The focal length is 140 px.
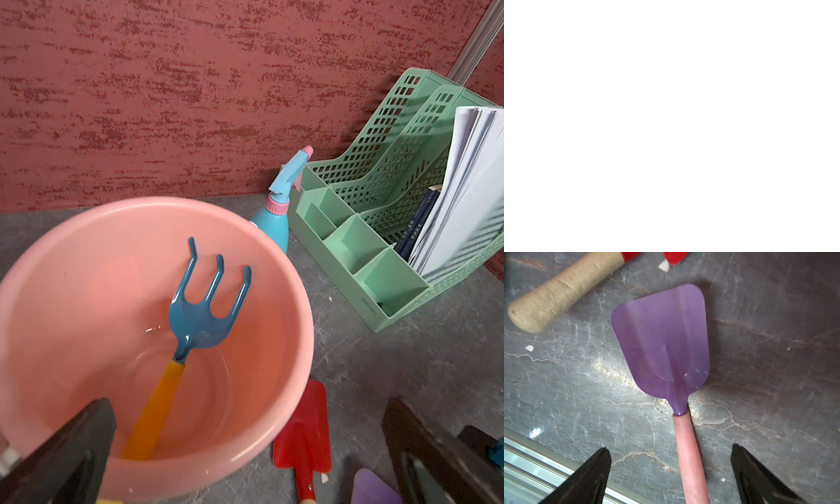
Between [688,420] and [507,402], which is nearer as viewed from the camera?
[688,420]

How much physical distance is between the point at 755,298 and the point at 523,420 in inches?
11.12

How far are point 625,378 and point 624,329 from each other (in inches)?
2.01

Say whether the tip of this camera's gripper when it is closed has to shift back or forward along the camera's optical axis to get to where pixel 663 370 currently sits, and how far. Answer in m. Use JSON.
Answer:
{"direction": "forward", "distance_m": 0.040}

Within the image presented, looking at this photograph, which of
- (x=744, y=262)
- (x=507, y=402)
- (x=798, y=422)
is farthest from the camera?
(x=507, y=402)

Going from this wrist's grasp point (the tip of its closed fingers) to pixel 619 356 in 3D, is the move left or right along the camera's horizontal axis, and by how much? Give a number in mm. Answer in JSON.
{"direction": "left", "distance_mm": 52}

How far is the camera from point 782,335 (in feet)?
0.405

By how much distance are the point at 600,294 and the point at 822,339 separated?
198mm

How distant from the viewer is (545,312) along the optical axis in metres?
0.099

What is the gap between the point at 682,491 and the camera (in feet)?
0.590

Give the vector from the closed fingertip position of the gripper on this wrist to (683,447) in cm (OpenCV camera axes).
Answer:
(1.3, 1.4, 4.3)

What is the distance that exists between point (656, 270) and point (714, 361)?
89mm

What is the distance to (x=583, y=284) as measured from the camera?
103 mm

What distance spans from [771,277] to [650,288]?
9.8 centimetres

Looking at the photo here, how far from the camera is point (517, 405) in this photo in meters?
0.167

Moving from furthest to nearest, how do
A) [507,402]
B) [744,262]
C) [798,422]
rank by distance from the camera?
[507,402] → [798,422] → [744,262]

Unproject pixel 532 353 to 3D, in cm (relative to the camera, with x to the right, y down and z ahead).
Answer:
(-15.0, -2.5, 14.8)

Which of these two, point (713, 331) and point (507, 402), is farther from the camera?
point (507, 402)

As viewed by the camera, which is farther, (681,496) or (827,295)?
(681,496)

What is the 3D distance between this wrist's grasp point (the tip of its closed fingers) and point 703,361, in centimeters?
7.2

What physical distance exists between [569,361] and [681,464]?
6.04 inches

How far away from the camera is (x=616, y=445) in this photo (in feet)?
0.556

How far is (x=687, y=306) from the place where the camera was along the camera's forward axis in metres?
0.106

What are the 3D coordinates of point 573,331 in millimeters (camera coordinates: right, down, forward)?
(-98, -43, 138)

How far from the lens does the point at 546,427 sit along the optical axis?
6.77 inches

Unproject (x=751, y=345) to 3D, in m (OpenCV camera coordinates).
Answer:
(0.071, -0.028, 0.128)

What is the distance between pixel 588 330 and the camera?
0.447ft
